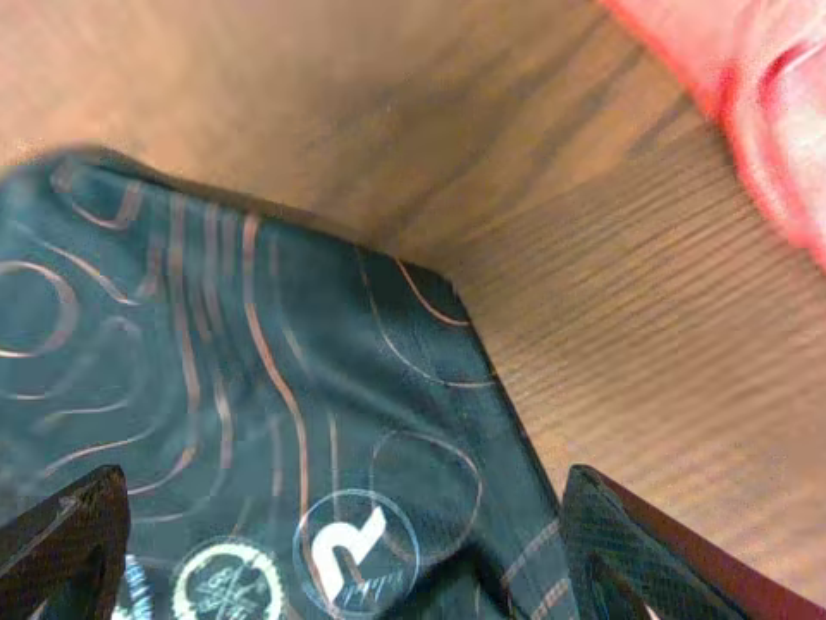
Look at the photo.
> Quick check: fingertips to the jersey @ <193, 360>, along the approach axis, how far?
about 0.120 metres
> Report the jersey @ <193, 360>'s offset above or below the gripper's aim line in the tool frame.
down by 0.040 metres
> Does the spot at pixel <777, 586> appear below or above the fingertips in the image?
below
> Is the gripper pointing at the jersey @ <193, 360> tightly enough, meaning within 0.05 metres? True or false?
false
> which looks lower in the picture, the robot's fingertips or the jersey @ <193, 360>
the robot's fingertips
